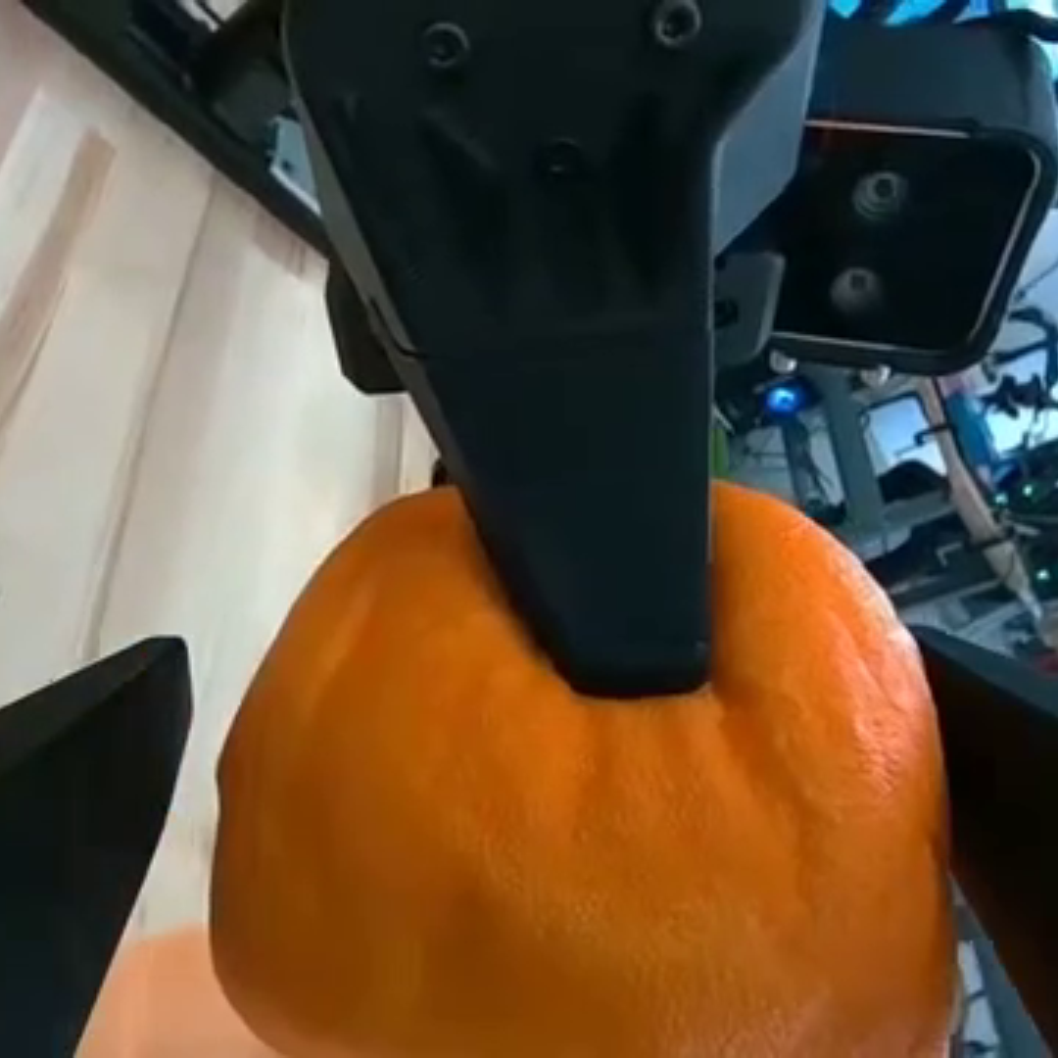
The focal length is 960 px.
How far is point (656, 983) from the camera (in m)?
0.07
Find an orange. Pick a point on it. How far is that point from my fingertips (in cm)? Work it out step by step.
Where the fingertips would meet: at (564, 682), depth ≈ 10.9 cm
Orange: at (545, 871), depth ≈ 6.9 cm
Ahead = object depth - fingertip depth = 6.9 - 10.9 = -4.0 cm
Right of the fingertips ≈ -0.5 cm
Down from the fingertips ≈ 0.7 cm
Straight-line distance = sqrt(ahead^2 + right^2 + down^2) = sqrt((-4.0)^2 + (-0.5)^2 + 0.7^2) = 4.1 cm
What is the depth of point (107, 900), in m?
0.09
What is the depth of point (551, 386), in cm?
8.8
